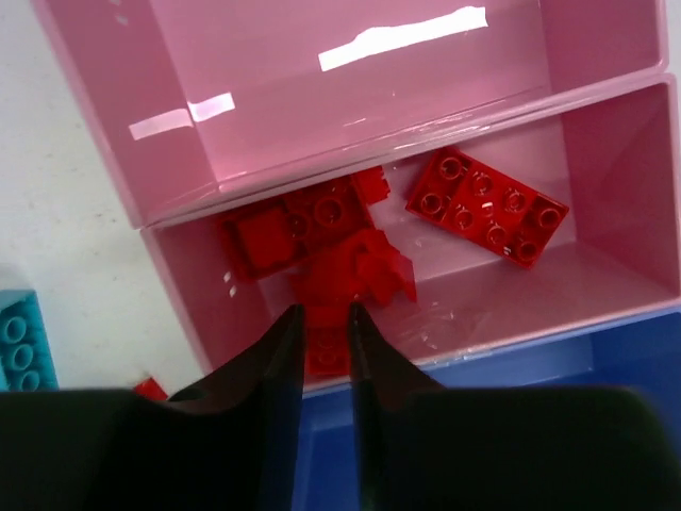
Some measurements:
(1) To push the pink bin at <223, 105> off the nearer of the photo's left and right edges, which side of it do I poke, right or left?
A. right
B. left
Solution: A
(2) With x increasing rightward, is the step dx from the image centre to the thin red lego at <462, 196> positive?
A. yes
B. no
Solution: A
